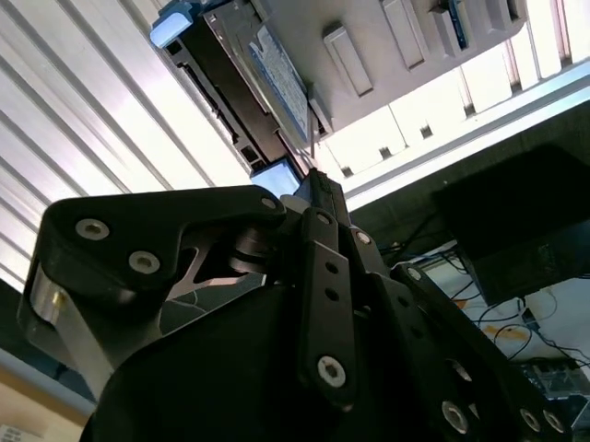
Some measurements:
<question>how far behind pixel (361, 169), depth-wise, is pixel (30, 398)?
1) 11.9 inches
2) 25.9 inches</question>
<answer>1) 11.9 inches</answer>
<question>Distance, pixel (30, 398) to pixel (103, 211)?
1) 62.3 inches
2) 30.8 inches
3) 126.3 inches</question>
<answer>2) 30.8 inches</answer>
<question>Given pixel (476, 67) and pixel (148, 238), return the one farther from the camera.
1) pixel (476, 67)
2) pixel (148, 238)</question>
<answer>1) pixel (476, 67)</answer>
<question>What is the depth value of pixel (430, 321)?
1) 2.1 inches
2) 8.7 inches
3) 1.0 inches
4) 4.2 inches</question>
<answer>4) 4.2 inches</answer>
